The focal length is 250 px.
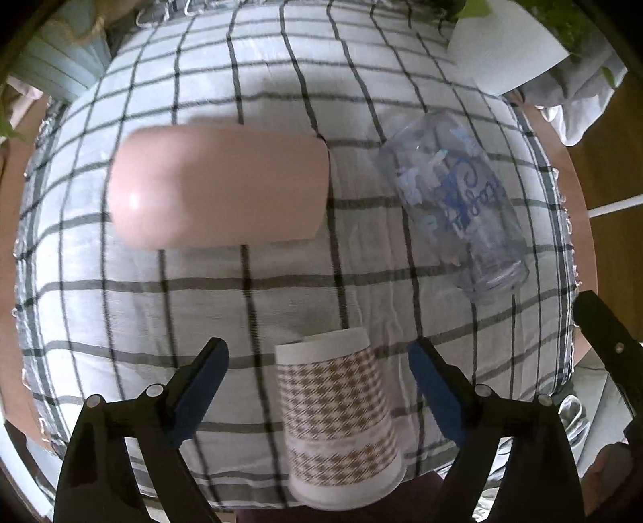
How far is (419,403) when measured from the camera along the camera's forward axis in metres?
0.163

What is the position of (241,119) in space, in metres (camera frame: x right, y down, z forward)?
(-0.060, -0.120, 0.160)

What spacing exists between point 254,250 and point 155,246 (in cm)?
6.4

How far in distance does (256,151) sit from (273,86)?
0.127m

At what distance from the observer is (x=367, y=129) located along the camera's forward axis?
0.569 feet

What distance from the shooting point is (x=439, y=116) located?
109mm

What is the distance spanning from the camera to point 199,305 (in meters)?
0.148

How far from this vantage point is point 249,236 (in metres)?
0.120

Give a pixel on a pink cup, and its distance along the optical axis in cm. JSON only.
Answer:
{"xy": [219, 185], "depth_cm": 9.7}

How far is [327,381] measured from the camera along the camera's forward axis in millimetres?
105

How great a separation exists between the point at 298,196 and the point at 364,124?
0.118 metres

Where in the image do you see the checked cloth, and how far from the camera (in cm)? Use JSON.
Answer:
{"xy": [249, 306], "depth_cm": 15.2}

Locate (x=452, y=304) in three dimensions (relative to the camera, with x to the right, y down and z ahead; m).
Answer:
(0.105, 0.025, 0.172)

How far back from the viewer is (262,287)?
0.506ft

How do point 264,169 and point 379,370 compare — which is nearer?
point 264,169

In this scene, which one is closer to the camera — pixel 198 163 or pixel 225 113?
pixel 198 163

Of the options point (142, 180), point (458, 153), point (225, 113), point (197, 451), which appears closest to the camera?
point (142, 180)

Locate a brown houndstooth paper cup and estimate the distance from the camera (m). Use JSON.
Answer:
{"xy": [340, 419], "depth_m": 0.099}

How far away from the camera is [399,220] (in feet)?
0.559

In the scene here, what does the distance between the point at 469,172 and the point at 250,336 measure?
0.538 ft
